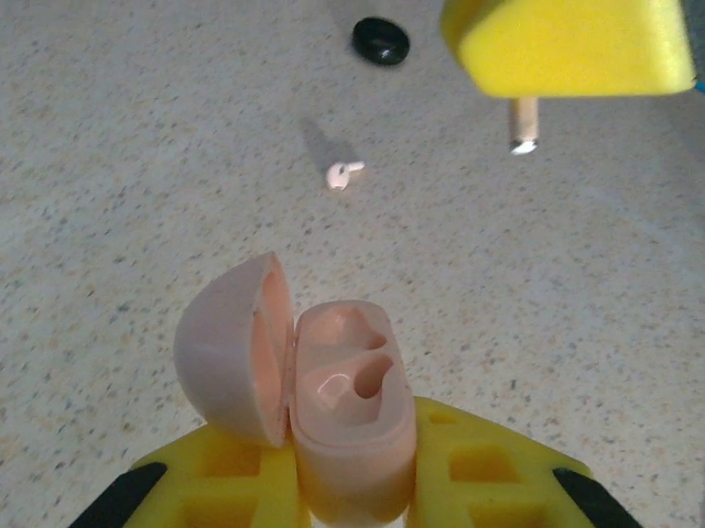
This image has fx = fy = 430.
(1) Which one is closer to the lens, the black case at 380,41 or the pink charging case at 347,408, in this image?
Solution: the pink charging case
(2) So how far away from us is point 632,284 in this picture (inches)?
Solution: around 11 inches
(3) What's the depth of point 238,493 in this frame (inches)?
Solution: around 2 inches
